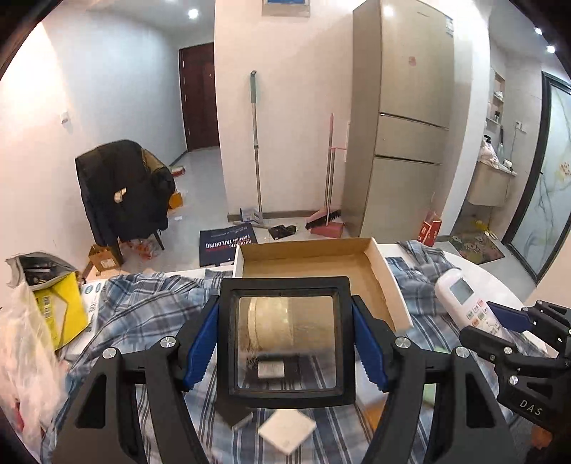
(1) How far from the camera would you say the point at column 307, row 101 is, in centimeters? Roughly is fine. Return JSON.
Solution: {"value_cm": 128}
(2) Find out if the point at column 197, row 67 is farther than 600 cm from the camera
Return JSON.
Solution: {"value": false}
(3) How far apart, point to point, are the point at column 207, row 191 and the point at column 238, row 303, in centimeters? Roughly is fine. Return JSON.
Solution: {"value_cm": 242}
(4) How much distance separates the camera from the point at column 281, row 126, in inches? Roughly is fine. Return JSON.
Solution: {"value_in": 54}
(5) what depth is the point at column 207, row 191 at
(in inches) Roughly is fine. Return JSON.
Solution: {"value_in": 91}
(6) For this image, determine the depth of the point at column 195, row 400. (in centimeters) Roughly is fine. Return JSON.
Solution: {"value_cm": 20}
